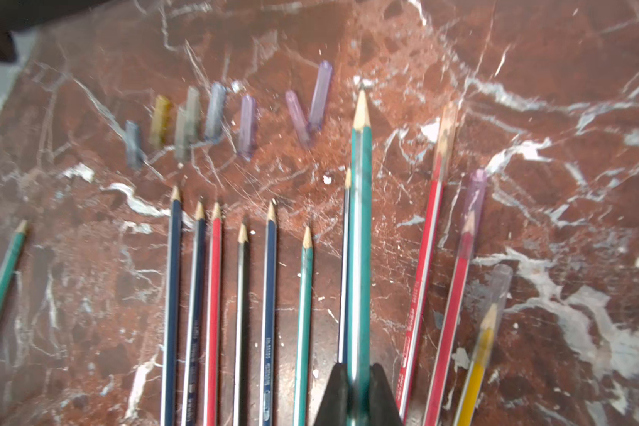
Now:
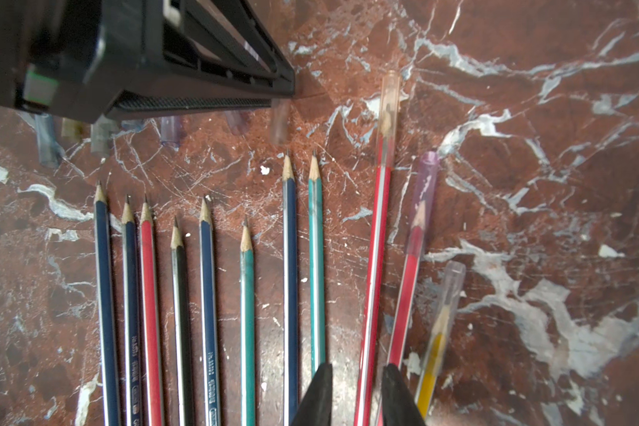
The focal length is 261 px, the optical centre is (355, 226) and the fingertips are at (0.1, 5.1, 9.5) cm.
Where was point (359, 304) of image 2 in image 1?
[410, 301]
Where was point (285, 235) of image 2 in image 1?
[345, 235]
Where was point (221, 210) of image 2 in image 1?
[285, 212]
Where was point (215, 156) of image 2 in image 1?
[282, 166]
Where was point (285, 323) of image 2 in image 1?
[341, 314]
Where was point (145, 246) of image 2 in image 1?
[214, 240]
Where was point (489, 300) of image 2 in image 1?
[533, 302]
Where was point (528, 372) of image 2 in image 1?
[572, 371]
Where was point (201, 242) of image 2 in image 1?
[267, 238]
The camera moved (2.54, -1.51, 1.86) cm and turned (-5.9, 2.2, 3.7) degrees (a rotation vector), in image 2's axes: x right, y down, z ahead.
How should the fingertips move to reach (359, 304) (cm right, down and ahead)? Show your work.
Match in image 1: (410, 301)
Lens distortion: small
Without the rotation = (410, 301) rotated by (5.9, -2.2, -3.7) degrees = (402, 269)
Disparity in x = 402 − 359 = 43 px
Pixels from centre = 402 − 355 = 47 px
Depth = (focal length × move right − pixels from centre × move ahead) / disparity = (261 × 2.54 − 47 × 1.86) / 43 = (662.94 − 87.42) / 43 = 575.52 / 43 = 13.4 cm
Right of the camera ≈ 0.2 cm
Down from the camera ≈ 3.7 cm
Offset = (right, down, depth) − fingertips = (0.2, 3.7, 13.4) − (0.1, 5.1, 9.5) = (0.1, -1.4, 3.9) cm
Would closing now pinch that exact spot? no
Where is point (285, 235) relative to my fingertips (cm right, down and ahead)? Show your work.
Match in image 1: (345, 235)
Lens distortion: small
Without the rotation = (345, 235) rotated by (5.9, -2.2, -3.7) degrees = (335, 209)
Disparity in x = 335 − 285 = 50 px
Pixels from centre = 335 − 355 = -20 px
Depth = (focal length × move right − pixels from centre × move ahead) / disparity = (261 × 2.54 − (-20) × 1.86) / 50 = (662.94 − (-37.2)) / 50 = 700.14 / 50 = 14.0 cm
Right of the camera = (x − centre x) × depth / focal length = (285 − 355) × 14.0 / 261 = -3.8 cm
Down from the camera = (y − centre y) × depth / focal length = (235 − 226) × 14.0 / 261 = 0.5 cm
Offset = (right, down, depth) − fingertips = (-3.8, 0.5, 14.0) − (0.1, 5.1, 9.5) = (-3.9, -4.6, 4.5) cm
Would closing now pinch that exact spot? no
